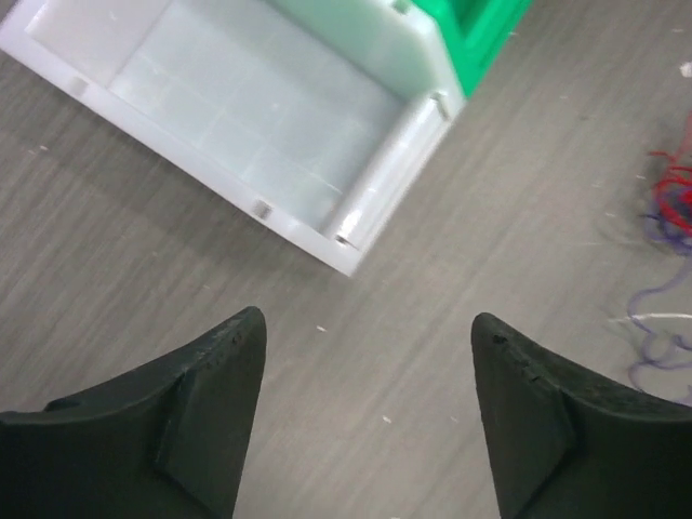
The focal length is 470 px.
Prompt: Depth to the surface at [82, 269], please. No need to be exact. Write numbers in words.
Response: Two hundred seventy-five millimetres.

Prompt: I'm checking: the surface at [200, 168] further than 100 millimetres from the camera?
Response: Yes.

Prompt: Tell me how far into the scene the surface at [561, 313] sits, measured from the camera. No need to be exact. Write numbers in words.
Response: Three hundred eight millimetres.

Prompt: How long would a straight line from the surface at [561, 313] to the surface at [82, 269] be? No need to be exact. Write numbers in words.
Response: Three hundred millimetres.

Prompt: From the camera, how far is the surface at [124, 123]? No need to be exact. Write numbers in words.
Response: Two hundred five millimetres.

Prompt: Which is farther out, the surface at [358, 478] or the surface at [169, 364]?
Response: The surface at [358, 478].

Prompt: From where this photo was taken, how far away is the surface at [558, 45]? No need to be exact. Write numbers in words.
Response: Two hundred ninety-nine millimetres.

